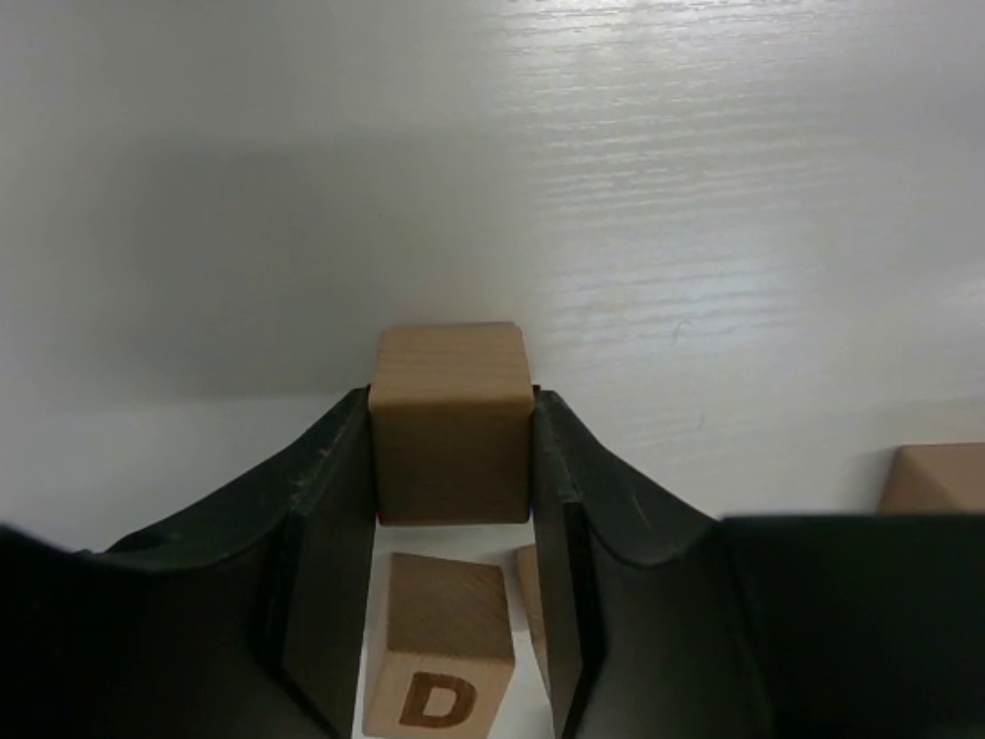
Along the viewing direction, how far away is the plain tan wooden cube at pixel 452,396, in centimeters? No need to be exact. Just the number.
12

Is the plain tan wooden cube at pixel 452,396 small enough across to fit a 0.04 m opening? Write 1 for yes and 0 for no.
1

